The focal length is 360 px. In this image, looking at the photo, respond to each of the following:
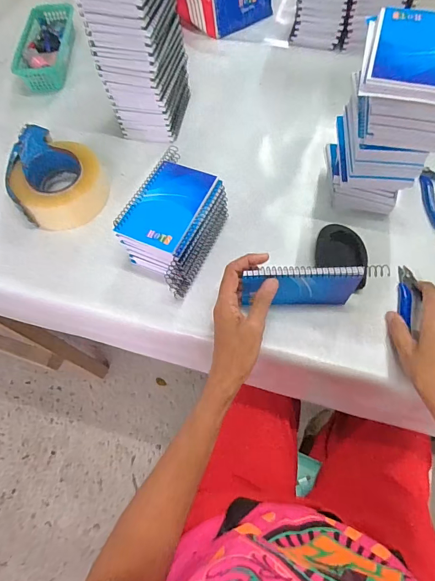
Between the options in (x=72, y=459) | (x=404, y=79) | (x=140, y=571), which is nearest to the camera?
(x=140, y=571)

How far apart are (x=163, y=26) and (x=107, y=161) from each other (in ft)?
0.664

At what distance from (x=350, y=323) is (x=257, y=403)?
230 millimetres

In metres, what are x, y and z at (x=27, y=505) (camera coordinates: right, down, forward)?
(-0.535, 0.603, 1.017)

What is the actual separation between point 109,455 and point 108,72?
101.2 centimetres

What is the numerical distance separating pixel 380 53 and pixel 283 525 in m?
0.491

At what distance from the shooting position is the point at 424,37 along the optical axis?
1.233ft

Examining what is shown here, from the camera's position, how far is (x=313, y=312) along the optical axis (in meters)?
0.450

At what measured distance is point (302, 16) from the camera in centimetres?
65.4

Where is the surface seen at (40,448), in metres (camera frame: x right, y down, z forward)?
(-0.535, 0.477, 1.094)

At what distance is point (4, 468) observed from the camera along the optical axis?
3.483ft

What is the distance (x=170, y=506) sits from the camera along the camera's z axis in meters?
0.340

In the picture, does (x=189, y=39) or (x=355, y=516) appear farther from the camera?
(x=189, y=39)

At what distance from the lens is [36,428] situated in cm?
111.6

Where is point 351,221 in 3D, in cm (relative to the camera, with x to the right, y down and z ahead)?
(18.8, -9.7, 50.9)

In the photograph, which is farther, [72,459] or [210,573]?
[72,459]

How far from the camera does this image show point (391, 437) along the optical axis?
0.580 metres

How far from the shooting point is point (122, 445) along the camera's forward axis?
111.2 cm

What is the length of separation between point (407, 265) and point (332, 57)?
43.7cm

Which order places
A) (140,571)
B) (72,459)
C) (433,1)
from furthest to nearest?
(72,459), (433,1), (140,571)

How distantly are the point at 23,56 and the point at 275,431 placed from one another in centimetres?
77.0

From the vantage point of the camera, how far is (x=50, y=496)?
1031 millimetres

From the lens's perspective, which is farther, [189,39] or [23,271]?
[189,39]
